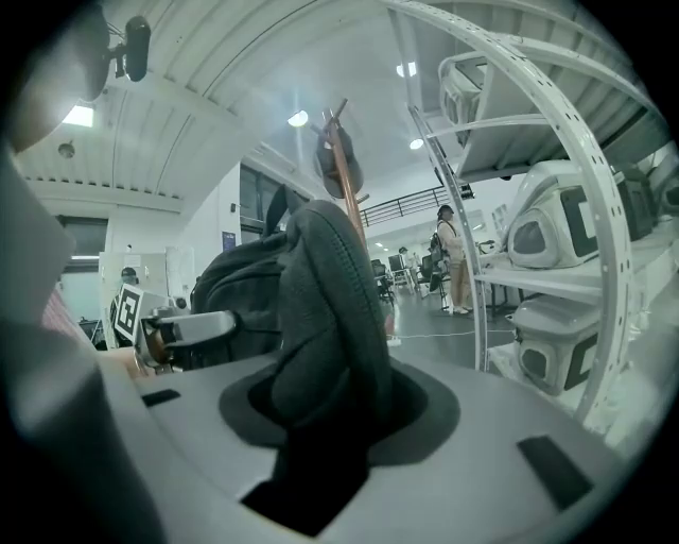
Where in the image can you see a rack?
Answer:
(345, 186)
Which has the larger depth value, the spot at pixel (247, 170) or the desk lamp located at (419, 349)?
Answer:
not in the image
